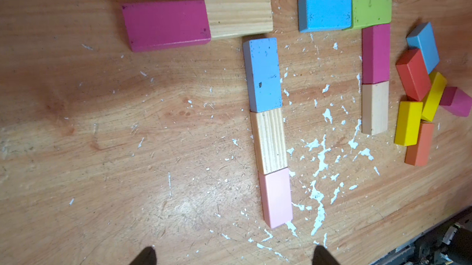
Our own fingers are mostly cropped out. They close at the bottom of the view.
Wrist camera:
Prompt: The dusty blue block located at (420, 38) sits on which side of the fingers, left or right? Answer in a sentence.
Response: The side of the gripper that the dusty blue block located at (420, 38) is on is the right.

Prompt: how far forward must the claw go to be level with the magenta block located at (171, 23)
Answer in a sentence.
Response: The forward offset of the magenta block located at (171, 23) from the gripper's fingertips along the gripper's axis is 11.5 cm.

Prompt: does the gripper need to shift left to line up with the pale pink block located at (275, 194)
Response: No.

Prompt: fingertip offset to the grey-blue block located at (261, 56) in gripper frame? Answer in a sentence.
Response: In the end effector's own frame, reaching the grey-blue block located at (261, 56) takes a move of 2.4 cm to the right, 6.3 cm up and 13.8 cm forward.

Prompt: Along the line the hand is pointing, how far ahead of the fingertips does the pale pink block located at (275, 194) lie? Answer in a sentence.
Response: The gripper's remaining advance to be level with the pale pink block located at (275, 194) is 11.2 cm.

Prompt: For the magenta block located at (171, 23), what's the left/right correction for the gripper? Answer in a sentence.
Response: The lateral move that lines the hand up with the magenta block located at (171, 23) is 4.7 cm to the left.

Prompt: Find how much the magenta block located at (171, 23) is above or below the end effector axis, per the wrist camera. Answer in a sentence.
Response: From the hand camera's perspective, the magenta block located at (171, 23) is offset from the gripper centerline by 8.8 cm up.

Prompt: Which direction, up or down in its own view, must the hand go to point right at the dusty blue block located at (420, 38)? Answer in a sentence.
Response: For the jaws to point directly at the dusty blue block located at (420, 38), the camera frame direction is up.

